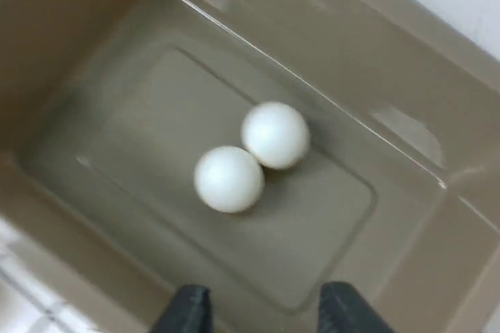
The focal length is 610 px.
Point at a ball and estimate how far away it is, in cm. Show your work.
Pixel: (228, 174)
Opposite edges: (194, 179), (263, 179)
Span in pixels = 263 - 194 = 69 px
Physical span ≈ 4.1 cm
Depth = focal length × physical span / span in pixels = 610 × 4.1 / 69 = 36.2 cm
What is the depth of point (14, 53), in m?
0.350
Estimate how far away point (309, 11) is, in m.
0.357
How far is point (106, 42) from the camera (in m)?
0.412
